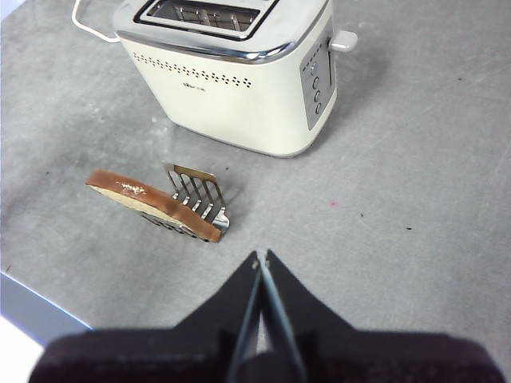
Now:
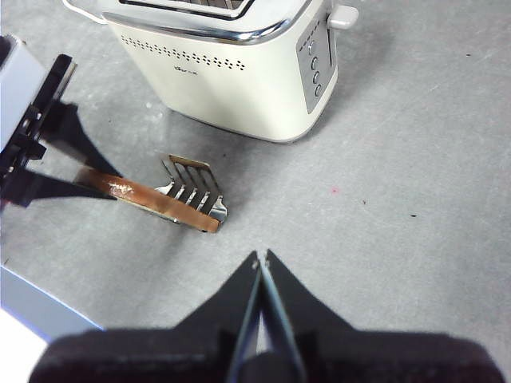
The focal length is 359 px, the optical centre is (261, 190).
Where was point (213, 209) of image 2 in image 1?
[215, 220]
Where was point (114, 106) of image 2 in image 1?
[120, 120]
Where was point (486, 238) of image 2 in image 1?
[478, 251]
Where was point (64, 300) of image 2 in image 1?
[65, 307]
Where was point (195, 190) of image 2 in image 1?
[198, 202]
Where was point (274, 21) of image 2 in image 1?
[280, 43]
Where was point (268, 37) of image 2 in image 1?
[274, 57]
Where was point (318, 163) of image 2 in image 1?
[318, 177]
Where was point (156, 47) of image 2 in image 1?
[167, 64]
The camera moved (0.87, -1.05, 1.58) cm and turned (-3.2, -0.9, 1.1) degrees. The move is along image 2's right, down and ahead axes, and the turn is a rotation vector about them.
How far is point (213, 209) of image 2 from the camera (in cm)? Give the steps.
Match in image 1: (215, 220)
Lens distortion: small
Without the rotation = (215, 220) rotated by (3.2, 0.9, -1.1) degrees = (221, 201)
Parallax in x = 221 - 213 = 8 px, too small to triangulate
Depth: about 45.2 cm
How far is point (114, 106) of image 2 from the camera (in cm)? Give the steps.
Match in image 1: (120, 120)
Lens distortion: small
Without the rotation = (120, 120) rotated by (3.2, 0.9, -1.1) degrees = (123, 102)
Parallax in x = 123 - 114 = 9 px, too small to triangulate
Depth: about 58.5 cm
